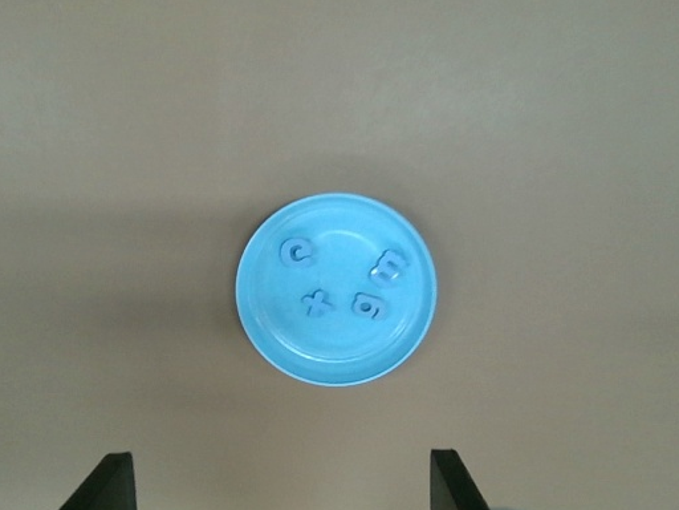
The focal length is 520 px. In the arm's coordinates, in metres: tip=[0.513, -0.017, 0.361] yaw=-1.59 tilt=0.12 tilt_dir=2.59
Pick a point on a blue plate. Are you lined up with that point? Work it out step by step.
Blue plate: at (334, 276)
Going straight down, the gripper lands at: (324, 252)
Error right in the picture ≈ 0.009 m
Error up in the picture ≈ -0.026 m
Picture right, in the arm's axes = (cos(yaw), sin(yaw)) = (cos(-1.59), sin(-1.59)) = (-0.019, -1.000)
Picture up, in the arm's axes = (-sin(yaw), cos(yaw)) = (1.000, -0.019)
Move = error right · picture right + error up · picture up = 0.009 · (-0.019, -1.000) + (-0.026) · (1.000, -0.019) = (-0.026, -0.009) m
New position = tip + move = (0.513, -0.017) + (-0.026, -0.009) = (0.487, -0.026) m
Length of the move = √((-0.026)² + (-0.009)²) = 0.028 m
Lined up (within 0.02 m)? 0.028 ≥ 0.02, so no
